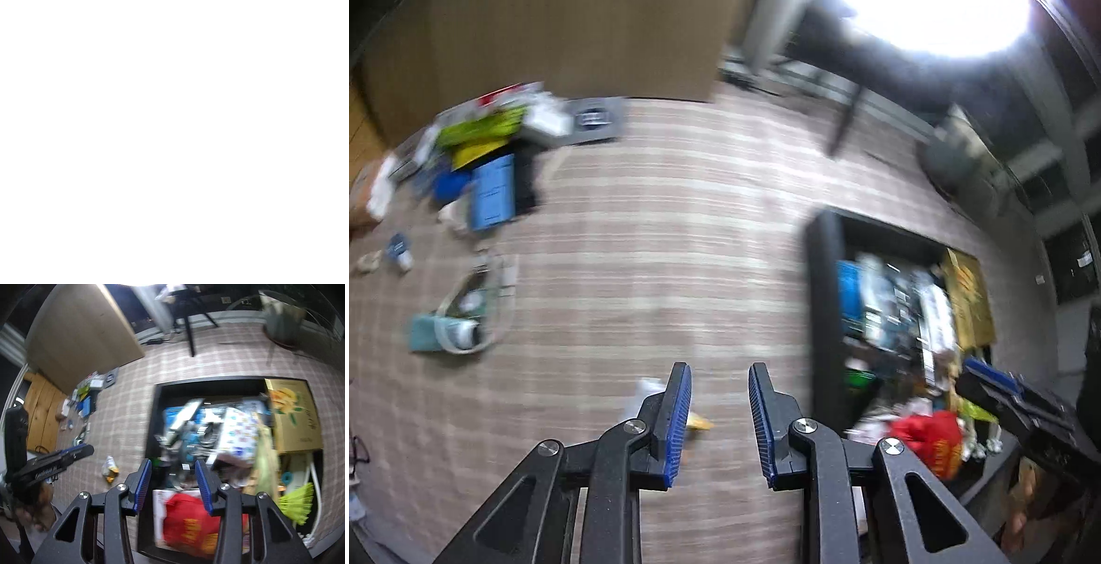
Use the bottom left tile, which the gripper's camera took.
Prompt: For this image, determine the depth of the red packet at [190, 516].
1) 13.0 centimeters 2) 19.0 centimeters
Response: 1) 13.0 centimeters

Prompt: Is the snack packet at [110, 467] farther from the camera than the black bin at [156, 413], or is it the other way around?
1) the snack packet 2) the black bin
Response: 1) the snack packet

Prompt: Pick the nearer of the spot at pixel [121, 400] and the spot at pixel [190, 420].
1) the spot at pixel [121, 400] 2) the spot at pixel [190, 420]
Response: 2) the spot at pixel [190, 420]

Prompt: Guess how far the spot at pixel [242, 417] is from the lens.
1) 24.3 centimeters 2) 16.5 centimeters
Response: 2) 16.5 centimeters

